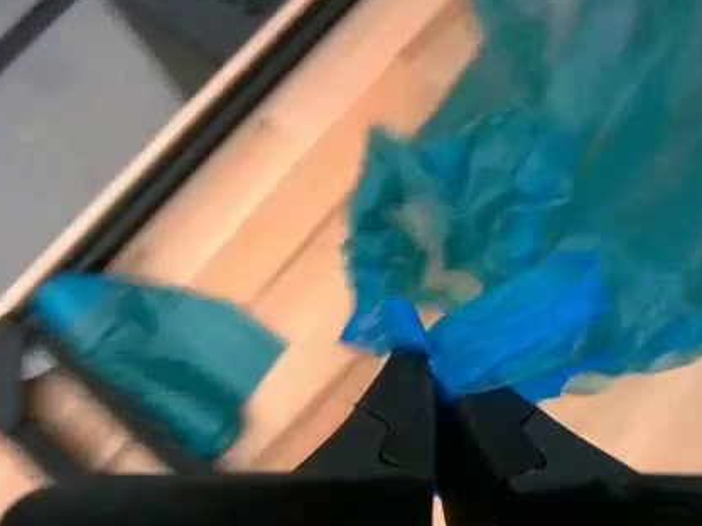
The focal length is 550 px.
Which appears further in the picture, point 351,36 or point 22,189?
point 22,189

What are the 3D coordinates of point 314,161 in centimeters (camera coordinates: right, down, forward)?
(-2.6, -7.4, 40.3)

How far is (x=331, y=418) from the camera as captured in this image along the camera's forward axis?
1.193 ft

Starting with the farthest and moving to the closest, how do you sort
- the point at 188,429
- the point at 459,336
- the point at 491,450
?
the point at 188,429 > the point at 459,336 > the point at 491,450

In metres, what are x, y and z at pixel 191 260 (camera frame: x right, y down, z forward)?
(-0.111, -0.001, 0.394)

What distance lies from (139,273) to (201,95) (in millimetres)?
137

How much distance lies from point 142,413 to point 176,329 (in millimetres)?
57

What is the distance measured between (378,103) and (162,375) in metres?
0.243

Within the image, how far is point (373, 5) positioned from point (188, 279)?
9.86 inches

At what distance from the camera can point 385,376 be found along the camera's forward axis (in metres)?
0.085

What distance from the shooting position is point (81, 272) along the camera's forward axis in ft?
1.265

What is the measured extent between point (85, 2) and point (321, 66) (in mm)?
1206

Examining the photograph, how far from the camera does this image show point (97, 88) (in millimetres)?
1298

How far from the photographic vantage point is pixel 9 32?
1346 millimetres

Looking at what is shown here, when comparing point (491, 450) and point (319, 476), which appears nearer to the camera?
point (319, 476)

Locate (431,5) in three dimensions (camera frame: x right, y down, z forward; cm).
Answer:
(6.3, -19.9, 42.2)

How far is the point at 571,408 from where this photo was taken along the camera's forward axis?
35.5cm

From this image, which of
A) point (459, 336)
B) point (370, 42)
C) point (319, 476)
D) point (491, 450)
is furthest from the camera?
point (370, 42)

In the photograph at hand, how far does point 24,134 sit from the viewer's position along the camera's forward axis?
1.290 meters

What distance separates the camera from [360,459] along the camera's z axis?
6.1 centimetres

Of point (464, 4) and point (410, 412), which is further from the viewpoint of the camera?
point (464, 4)

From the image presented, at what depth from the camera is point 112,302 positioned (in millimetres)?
373
